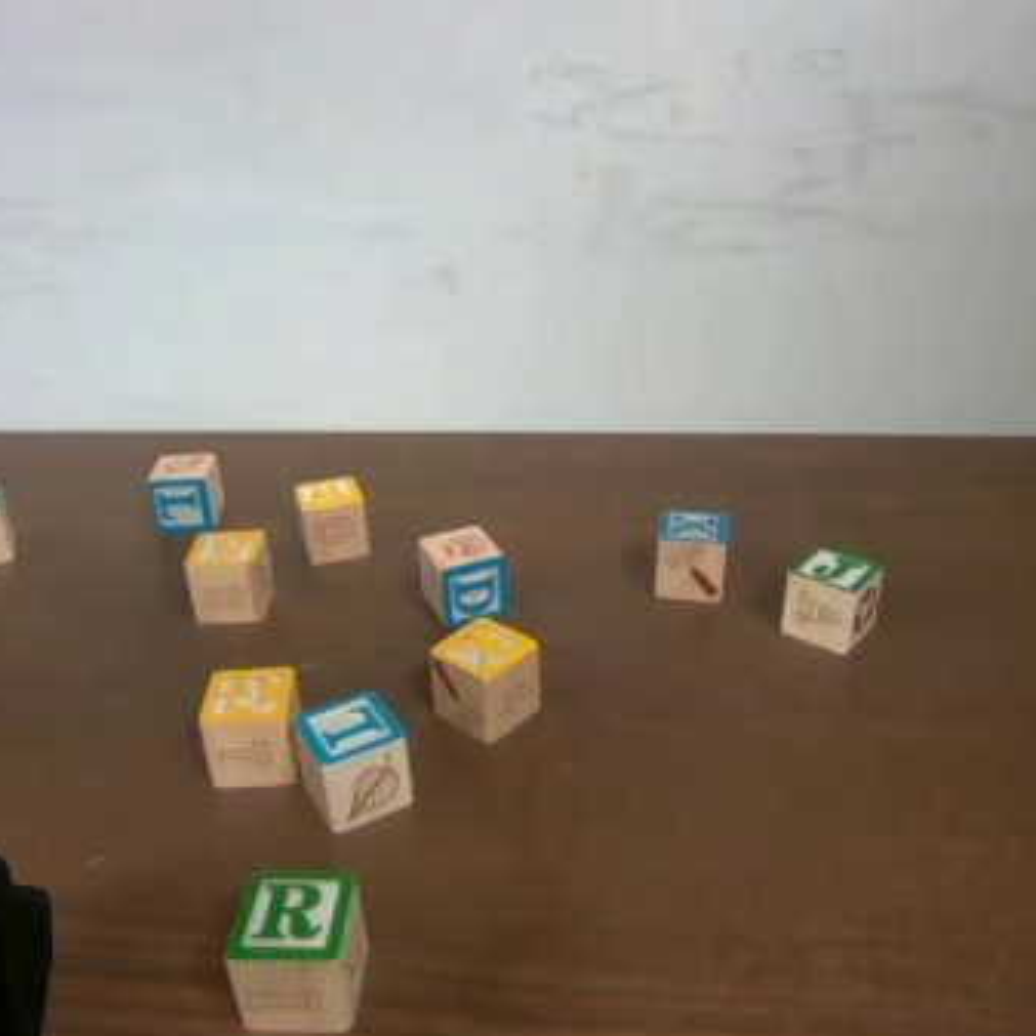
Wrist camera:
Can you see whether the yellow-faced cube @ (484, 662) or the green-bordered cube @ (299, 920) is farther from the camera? The yellow-faced cube
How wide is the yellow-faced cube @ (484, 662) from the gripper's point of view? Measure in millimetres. 41 mm
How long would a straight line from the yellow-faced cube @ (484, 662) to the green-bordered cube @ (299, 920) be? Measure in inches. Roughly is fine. 5 in
